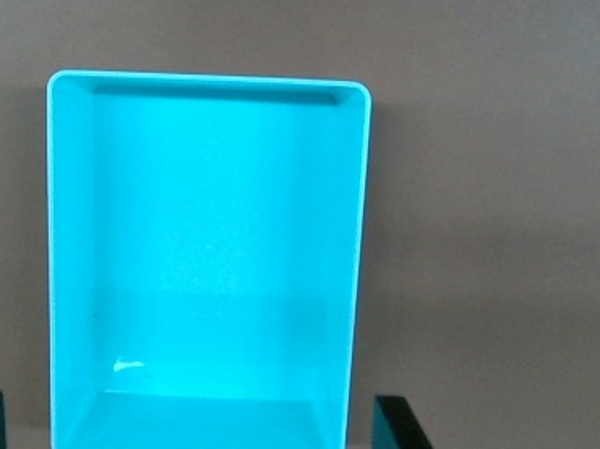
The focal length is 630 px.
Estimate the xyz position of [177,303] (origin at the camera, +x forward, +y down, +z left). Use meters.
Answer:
(0.573, 0.072, 0.113)

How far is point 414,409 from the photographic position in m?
0.612

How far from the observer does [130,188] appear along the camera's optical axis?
1.791 feet

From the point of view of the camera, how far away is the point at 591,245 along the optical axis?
1.942 feet

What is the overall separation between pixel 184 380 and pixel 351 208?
0.773 ft

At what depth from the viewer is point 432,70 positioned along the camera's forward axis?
54.7cm

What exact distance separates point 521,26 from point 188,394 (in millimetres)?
443

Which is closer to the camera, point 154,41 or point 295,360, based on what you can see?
point 154,41

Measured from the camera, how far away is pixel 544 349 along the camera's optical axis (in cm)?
61.0

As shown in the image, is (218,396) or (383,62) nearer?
(383,62)

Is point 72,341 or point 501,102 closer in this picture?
point 72,341

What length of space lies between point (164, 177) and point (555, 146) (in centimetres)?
34.4

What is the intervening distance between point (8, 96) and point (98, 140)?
9.0 cm

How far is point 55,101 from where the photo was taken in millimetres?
439

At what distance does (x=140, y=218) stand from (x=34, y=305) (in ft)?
0.434

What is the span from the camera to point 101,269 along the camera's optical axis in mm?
556

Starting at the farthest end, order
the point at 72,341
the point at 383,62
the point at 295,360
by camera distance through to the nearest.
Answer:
the point at 295,360
the point at 383,62
the point at 72,341

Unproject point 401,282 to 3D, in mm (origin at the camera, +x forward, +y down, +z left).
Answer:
(586, 52, -90)

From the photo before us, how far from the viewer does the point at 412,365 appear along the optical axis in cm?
60.4

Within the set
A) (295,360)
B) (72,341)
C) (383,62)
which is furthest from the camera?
(295,360)

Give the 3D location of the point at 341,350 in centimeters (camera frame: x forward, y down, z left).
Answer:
(52.0, 10.1, -3.2)

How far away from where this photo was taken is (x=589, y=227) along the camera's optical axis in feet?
1.930

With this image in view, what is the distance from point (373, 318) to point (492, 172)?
0.168 meters
